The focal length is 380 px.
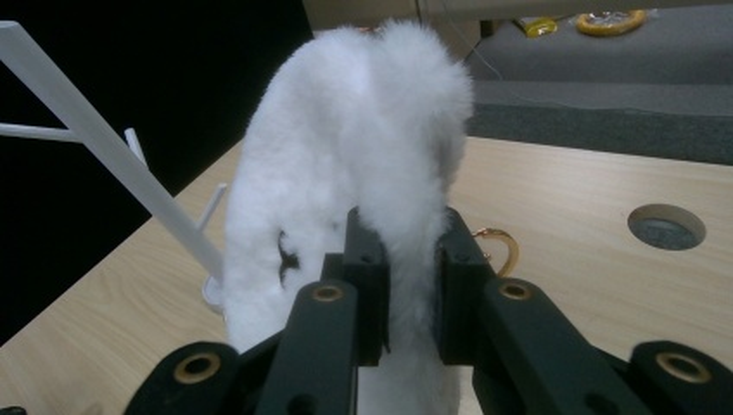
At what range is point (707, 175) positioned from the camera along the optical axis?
318 millimetres

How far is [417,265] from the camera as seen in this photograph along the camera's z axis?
8.6cm

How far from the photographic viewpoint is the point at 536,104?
1507 mm

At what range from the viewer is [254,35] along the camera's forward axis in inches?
45.95

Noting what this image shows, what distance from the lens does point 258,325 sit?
155 millimetres

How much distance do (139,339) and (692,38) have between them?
2.10 metres

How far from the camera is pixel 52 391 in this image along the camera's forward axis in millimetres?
351

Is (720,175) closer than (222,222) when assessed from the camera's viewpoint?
Yes

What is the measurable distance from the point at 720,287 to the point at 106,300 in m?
0.56

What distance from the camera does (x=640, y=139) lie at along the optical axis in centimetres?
125.6

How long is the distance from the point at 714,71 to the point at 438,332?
6.055ft

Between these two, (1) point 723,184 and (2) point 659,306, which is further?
(1) point 723,184

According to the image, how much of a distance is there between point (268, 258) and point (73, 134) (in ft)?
0.61

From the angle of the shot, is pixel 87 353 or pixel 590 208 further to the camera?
pixel 87 353

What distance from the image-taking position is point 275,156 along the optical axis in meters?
0.14

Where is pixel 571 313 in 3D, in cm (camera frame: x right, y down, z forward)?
(14.8, 7.7, 26.9)

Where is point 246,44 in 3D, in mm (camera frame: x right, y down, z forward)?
(-366, -501, 1148)

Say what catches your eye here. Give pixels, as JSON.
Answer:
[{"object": "plush toy", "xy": [363, 173]}, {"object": "gold ring", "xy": [503, 248]}]
